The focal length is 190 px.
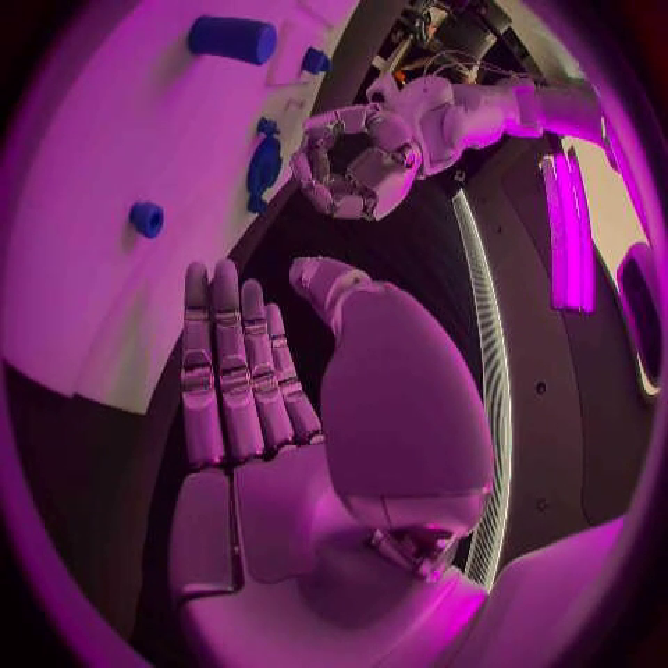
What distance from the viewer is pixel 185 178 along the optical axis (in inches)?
3.30

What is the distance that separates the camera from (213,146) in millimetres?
92

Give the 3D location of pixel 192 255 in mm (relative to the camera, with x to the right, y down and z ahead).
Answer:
(-123, -57, 138)

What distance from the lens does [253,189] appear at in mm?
183

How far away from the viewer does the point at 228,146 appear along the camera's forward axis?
0.110 metres

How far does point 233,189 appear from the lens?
0.508 ft

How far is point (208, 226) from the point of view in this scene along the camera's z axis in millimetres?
143

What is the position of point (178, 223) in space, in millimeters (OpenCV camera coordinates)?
(-106, -62, 99)

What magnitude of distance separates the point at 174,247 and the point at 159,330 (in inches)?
2.39

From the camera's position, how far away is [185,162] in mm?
77

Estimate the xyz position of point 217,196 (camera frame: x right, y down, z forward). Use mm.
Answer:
(-101, -99, 135)

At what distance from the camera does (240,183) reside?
0.526 ft

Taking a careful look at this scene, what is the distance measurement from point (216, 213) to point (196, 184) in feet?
0.168

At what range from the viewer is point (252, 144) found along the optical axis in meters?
0.140
